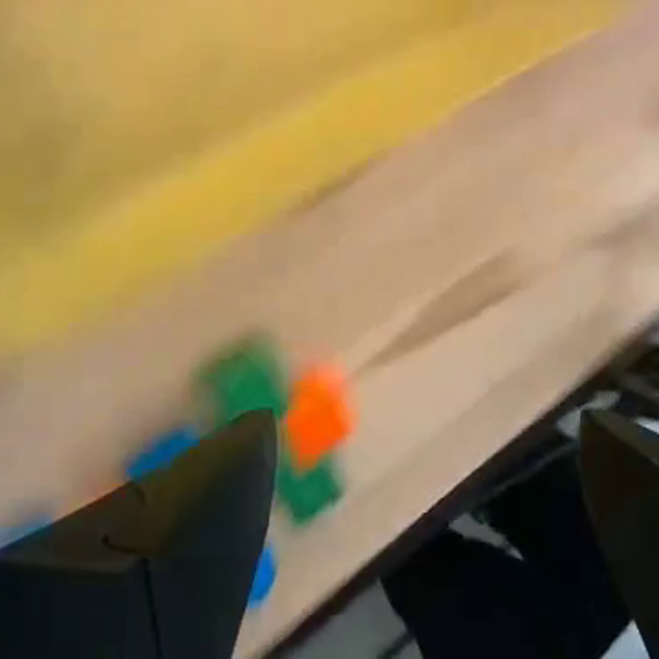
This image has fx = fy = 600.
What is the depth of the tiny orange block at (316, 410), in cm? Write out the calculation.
Physical size ~ 4.2 cm
Edge pixels: (307, 371), (327, 455)
Size in the image = sqrt((327 - 307)**2 + (455 - 371)**2) = 86 px
Depth = focal length * physical size / size in the image = 600 * 4.2 / 86 = 29.3 cm
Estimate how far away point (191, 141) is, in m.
0.22
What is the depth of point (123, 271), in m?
0.23
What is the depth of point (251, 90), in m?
0.23
